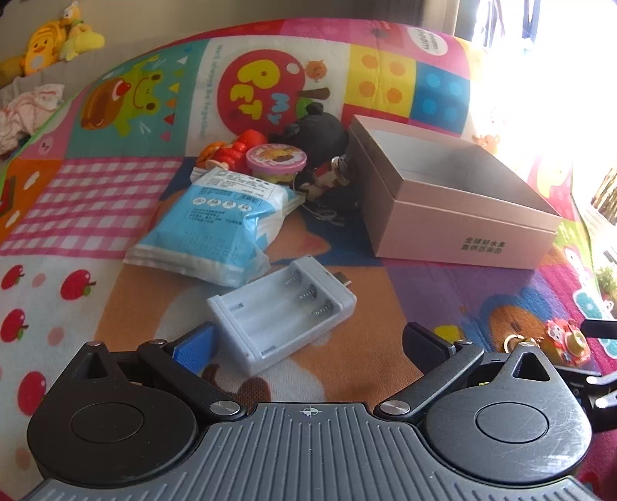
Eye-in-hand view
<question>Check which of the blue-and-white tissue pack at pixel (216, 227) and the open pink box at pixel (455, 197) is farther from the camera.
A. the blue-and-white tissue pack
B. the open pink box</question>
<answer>B</answer>
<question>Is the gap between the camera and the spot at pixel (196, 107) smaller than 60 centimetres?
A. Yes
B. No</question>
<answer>A</answer>
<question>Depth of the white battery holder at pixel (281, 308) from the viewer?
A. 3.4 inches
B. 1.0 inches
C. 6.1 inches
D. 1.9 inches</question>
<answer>C</answer>
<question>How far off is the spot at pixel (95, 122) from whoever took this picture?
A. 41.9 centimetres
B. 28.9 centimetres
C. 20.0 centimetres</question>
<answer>B</answer>
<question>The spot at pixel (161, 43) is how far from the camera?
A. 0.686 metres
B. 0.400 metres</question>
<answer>A</answer>
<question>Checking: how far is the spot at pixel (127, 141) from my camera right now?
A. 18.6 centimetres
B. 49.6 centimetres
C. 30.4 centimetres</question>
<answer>C</answer>
